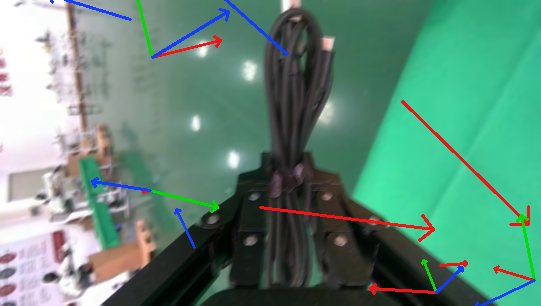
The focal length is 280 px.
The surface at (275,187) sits 15.0 cm from the camera.
